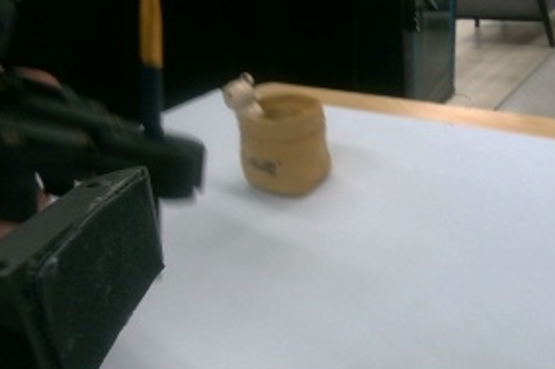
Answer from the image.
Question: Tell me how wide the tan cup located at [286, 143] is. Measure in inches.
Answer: 3.0 in

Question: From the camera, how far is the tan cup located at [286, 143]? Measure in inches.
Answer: 14.2 in

